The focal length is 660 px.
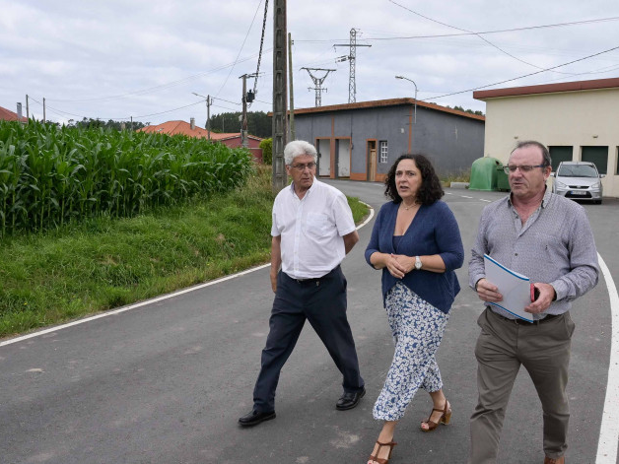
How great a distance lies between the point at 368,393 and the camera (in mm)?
4978

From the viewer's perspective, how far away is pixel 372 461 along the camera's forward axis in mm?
3743

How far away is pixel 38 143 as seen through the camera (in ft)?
38.2

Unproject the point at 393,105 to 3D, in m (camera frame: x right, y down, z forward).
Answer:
(5.07, -7.57, 39.33)

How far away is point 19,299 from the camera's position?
7.97m

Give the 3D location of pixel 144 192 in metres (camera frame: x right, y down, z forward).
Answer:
(-3.15, -0.76, 12.85)

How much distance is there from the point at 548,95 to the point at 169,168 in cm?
2206

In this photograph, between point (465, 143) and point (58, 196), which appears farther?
point (465, 143)

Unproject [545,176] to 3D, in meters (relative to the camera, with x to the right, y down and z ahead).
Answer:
(1.24, -0.29, 3.39)

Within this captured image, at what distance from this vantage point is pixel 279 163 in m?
16.4

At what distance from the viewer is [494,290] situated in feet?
10.8

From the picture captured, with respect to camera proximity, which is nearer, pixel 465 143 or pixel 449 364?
pixel 449 364

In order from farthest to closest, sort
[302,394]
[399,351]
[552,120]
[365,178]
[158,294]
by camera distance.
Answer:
1. [365,178]
2. [552,120]
3. [158,294]
4. [302,394]
5. [399,351]

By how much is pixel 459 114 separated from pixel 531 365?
40053 mm

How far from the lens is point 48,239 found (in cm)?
1001

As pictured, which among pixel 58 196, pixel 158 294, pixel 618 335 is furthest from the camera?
pixel 58 196

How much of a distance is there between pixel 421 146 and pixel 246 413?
35240 millimetres

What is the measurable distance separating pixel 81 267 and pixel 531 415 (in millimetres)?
6722

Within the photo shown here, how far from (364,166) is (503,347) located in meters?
39.0

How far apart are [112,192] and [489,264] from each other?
9783 millimetres

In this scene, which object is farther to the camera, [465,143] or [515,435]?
[465,143]

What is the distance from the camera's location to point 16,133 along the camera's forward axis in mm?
12555

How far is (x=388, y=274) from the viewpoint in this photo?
4033 millimetres
